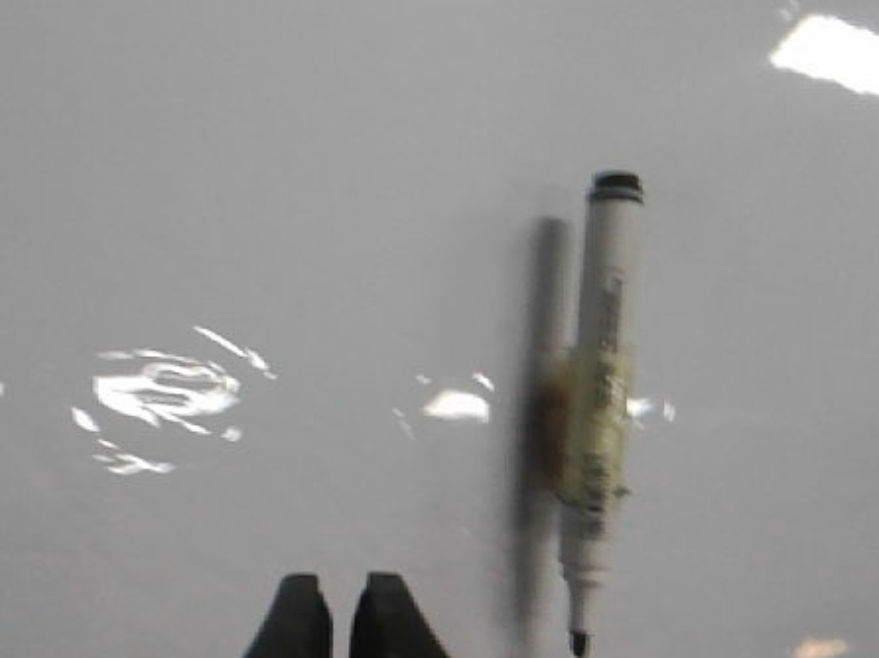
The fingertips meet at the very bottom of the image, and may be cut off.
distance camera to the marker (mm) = 264
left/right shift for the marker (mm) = 72 right
